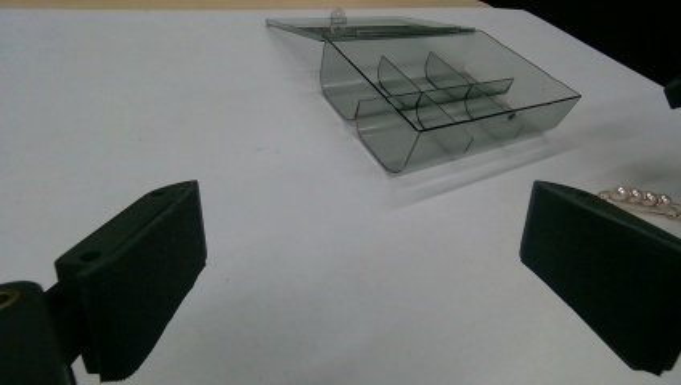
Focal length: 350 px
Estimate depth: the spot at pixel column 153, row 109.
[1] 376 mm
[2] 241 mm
[2]
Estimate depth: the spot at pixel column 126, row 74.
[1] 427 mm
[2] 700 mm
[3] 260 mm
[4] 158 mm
[3]
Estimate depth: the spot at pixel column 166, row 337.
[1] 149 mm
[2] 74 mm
[1]
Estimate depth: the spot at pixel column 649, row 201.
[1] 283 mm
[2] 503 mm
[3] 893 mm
[1]
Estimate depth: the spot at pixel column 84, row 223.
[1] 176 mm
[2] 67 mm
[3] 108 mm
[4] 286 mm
[1]
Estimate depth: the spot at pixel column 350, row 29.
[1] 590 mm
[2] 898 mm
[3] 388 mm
[3]
